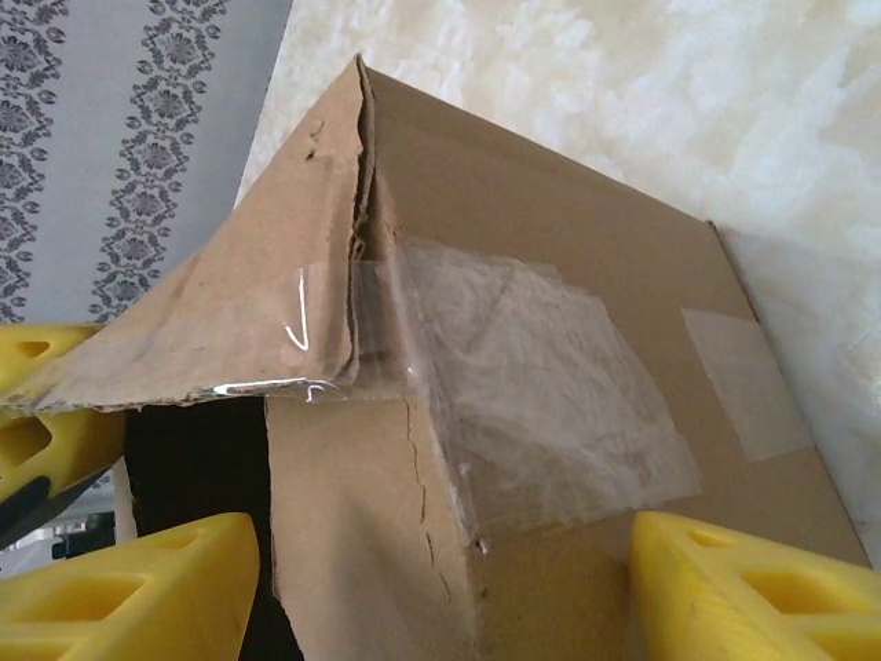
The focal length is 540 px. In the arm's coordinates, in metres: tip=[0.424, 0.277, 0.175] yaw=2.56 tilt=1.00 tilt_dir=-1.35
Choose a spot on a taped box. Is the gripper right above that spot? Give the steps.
Taped box: at (503, 354)
Spot straight below the gripper: (444, 540)
Gap right in the picture ~ 0.007 m
Gap up in the picture ~ 0.032 m
Picture right, in the arm's axes = (cos(yaw), sin(yaw)) = (cos(2.56), sin(2.56)) = (-0.836, 0.549)
Picture up, in the arm's axes = (-sin(yaw), cos(yaw)) = (-0.549, -0.836)
Move = gap right * picture right + gap up * picture up = 0.007 * (-0.836, 0.549) + 0.032 * (-0.549, -0.836) = (-0.023, -0.023) m
Target = tip + move = (0.424, 0.277) + (-0.023, -0.023) = (0.401, 0.254) m
Distance to move = sqrt((-0.023)**2 + (-0.023)**2) = 0.033 m
Lined up (within 0.02 m)? 0.033 >= 0.02, so no
